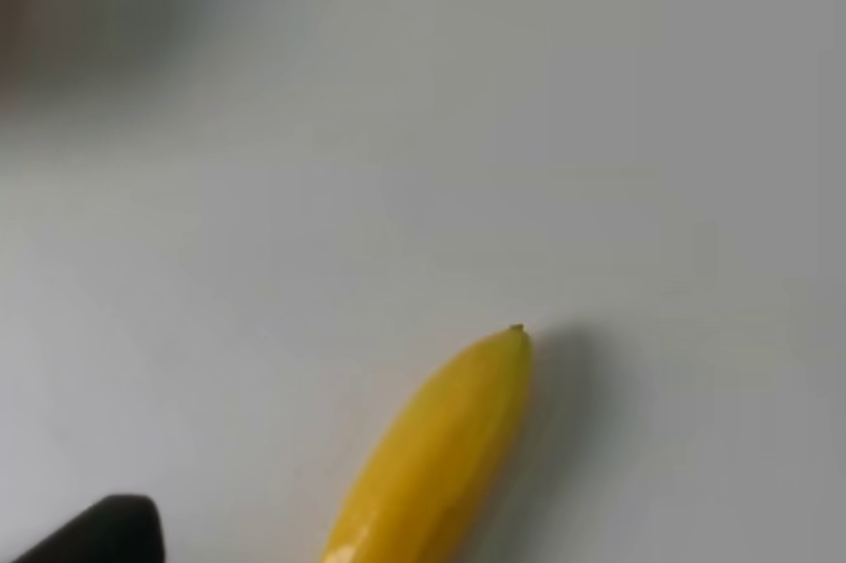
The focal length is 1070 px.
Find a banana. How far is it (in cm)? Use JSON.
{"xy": [417, 494], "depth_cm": 31.8}
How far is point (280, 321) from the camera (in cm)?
35.6
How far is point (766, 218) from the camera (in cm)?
34.2
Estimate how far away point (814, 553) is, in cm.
32.6
